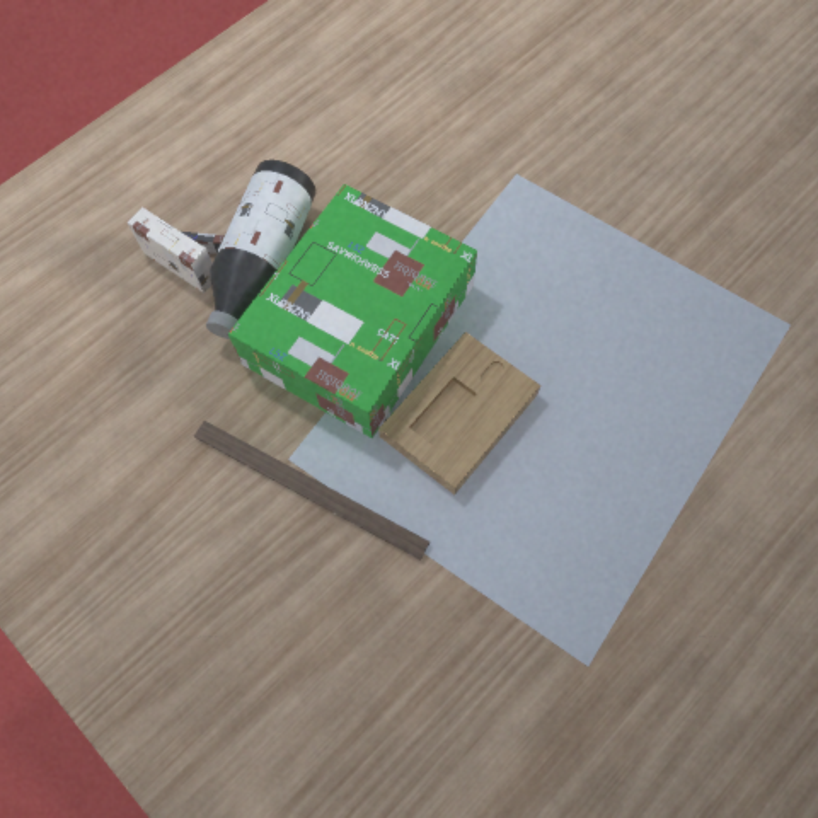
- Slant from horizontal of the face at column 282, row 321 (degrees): 0
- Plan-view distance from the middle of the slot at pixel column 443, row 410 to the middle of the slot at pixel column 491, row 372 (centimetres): 6
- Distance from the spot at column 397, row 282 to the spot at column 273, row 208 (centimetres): 15
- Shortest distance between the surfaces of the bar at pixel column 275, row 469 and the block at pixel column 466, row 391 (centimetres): 5
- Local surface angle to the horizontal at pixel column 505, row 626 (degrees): 0
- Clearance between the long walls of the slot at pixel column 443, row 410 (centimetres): 3
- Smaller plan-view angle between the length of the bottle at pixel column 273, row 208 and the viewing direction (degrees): 19
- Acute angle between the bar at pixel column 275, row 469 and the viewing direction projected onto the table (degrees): 59
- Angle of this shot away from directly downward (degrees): 22
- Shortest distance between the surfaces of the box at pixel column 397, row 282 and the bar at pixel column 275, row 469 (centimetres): 6
